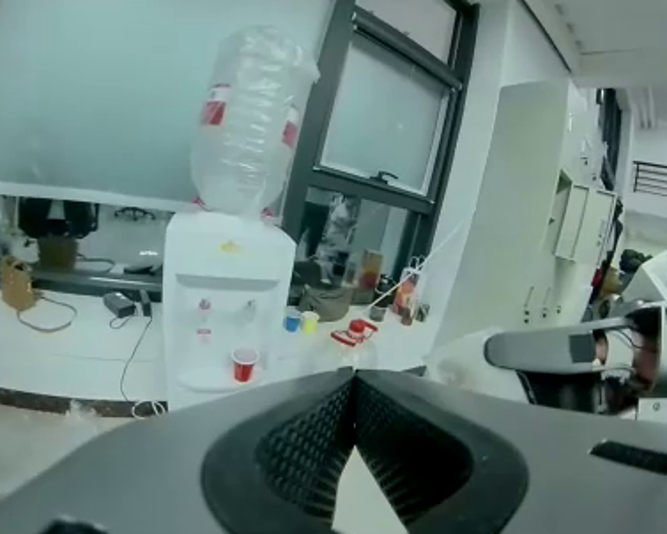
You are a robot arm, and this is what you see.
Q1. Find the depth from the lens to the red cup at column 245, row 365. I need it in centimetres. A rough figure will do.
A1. Around 67 cm

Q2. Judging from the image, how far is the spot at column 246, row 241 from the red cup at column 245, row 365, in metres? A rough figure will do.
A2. Around 0.32 m

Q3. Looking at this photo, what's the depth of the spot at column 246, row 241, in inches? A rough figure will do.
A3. Around 24 in

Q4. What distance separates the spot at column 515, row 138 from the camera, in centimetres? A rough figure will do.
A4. Around 117 cm

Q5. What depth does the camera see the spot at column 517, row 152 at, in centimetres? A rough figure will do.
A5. Around 116 cm

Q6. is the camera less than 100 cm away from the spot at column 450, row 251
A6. No

